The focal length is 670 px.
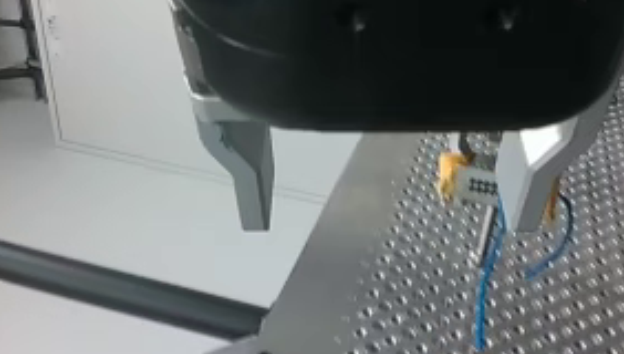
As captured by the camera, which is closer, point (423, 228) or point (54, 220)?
point (423, 228)

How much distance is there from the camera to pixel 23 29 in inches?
81.19

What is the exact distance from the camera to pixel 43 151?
1.938 metres

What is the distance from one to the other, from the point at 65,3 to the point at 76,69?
17.8cm

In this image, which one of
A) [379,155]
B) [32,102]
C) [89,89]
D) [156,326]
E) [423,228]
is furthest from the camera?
[32,102]

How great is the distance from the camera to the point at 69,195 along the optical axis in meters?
1.763

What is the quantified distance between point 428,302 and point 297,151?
129.3cm

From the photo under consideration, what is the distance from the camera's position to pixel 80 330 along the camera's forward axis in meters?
1.399

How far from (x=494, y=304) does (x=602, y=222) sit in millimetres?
163

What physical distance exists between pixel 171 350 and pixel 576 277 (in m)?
1.026

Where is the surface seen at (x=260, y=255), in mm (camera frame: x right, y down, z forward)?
(-123, 187, 1605)

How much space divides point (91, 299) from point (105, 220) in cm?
122.7

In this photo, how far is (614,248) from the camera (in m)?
0.538

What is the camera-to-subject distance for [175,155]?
1.850 metres

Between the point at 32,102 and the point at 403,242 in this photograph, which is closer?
the point at 403,242

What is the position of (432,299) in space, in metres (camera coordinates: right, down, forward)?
(0.085, 0.087, 0.473)

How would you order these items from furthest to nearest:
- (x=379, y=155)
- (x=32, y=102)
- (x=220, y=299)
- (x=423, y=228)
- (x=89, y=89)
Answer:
1. (x=32, y=102)
2. (x=89, y=89)
3. (x=379, y=155)
4. (x=423, y=228)
5. (x=220, y=299)

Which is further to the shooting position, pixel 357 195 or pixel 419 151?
pixel 419 151

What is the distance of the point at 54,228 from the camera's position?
164.9 cm

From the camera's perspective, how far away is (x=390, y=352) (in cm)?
42.7

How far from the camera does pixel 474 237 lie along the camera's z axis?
538 millimetres

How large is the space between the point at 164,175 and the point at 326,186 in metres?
0.454

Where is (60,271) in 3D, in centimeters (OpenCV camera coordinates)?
(-18.9, 7.1, 51.6)
